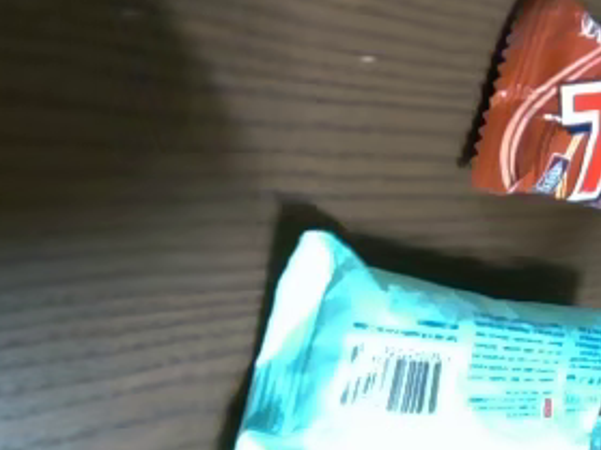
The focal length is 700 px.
the point at (451, 93) or the point at (287, 169) nearer to camera
[1] the point at (287, 169) [2] the point at (451, 93)
[1]

Please report the distance between the lens and the point at (462, 227).
[1] 2 in [2] 1 in [3] 4 in [4] 7 in
[4]

Please give distance of the point at (339, 175) from the point at (186, 362).
[1] 6 in [2] 2 in [3] 3 in
[2]

Please estimate how far the point at (246, 186) lies from the point at (462, 227).
[1] 2 in [2] 3 in [3] 5 in
[2]

Could you estimate how far the point at (339, 175) is from the camera?
[1] 3 in [2] 6 in
[2]

